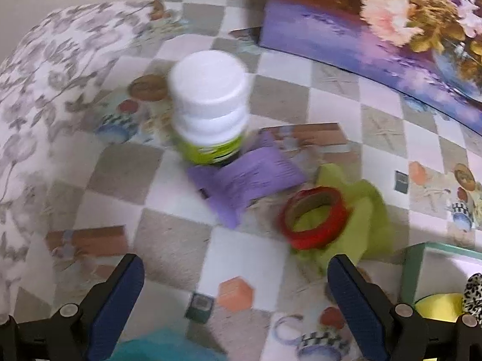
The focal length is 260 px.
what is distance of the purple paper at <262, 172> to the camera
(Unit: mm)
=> 211
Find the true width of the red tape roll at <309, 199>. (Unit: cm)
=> 5.4
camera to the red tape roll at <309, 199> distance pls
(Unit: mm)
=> 214
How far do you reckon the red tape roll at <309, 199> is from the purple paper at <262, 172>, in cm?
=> 4.7
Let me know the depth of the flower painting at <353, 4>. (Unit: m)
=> 0.228
